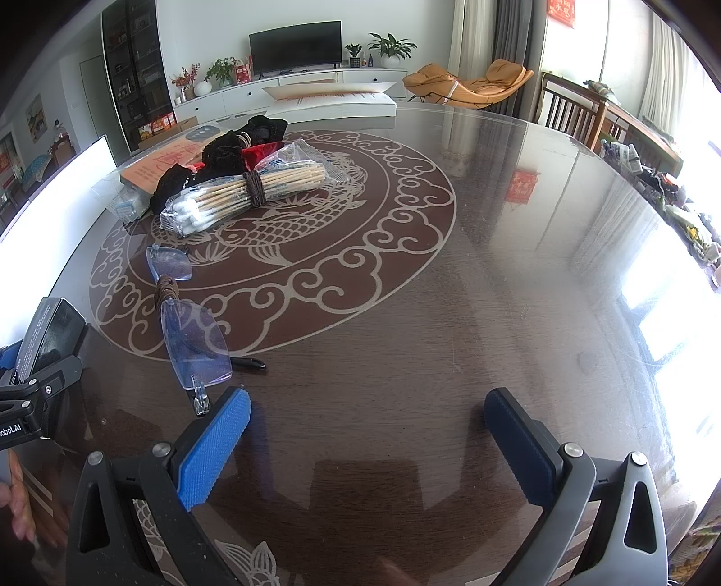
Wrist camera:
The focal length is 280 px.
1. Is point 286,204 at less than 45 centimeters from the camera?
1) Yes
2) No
1
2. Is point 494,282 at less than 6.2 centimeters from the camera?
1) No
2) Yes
1
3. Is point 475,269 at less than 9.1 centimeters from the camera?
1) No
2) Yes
1
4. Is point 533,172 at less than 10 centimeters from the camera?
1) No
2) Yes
1
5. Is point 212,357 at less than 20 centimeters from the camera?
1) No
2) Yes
2
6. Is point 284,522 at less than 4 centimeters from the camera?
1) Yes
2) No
2
